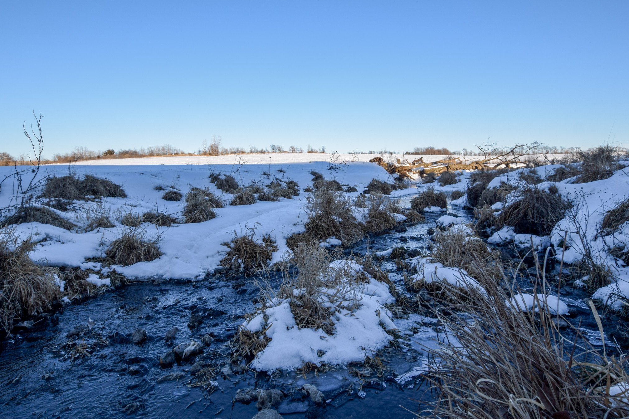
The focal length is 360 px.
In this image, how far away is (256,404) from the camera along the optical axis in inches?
131

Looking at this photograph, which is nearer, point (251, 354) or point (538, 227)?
point (251, 354)

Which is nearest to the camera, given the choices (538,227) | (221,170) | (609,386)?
(609,386)

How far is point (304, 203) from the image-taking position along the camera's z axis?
10756 mm

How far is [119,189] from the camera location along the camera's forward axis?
1188cm

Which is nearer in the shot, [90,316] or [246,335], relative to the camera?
[246,335]

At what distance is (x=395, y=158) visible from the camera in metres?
30.8

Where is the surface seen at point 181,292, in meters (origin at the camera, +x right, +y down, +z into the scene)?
(-2.28, 1.40, 6.06)

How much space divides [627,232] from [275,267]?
20.0 feet

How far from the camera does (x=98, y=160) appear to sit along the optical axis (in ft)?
76.3

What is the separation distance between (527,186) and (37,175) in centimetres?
1527

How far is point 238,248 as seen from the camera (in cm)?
742

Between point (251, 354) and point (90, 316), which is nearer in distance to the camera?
point (251, 354)

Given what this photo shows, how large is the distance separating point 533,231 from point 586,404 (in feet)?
28.7

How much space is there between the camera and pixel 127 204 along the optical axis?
31.4 feet

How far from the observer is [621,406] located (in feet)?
5.32

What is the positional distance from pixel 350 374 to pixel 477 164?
2392 centimetres

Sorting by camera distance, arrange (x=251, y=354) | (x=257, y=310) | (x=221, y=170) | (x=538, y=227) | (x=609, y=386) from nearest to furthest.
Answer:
(x=609, y=386) → (x=251, y=354) → (x=257, y=310) → (x=538, y=227) → (x=221, y=170)

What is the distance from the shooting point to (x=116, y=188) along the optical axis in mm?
11898

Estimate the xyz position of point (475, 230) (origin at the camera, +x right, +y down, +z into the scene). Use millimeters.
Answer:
(3892, 496, 8916)

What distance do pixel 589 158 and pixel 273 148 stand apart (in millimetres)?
30956

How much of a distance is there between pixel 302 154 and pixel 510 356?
30.5 m

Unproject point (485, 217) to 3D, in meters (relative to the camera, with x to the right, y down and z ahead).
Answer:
(5.11, 0.20, 11.01)
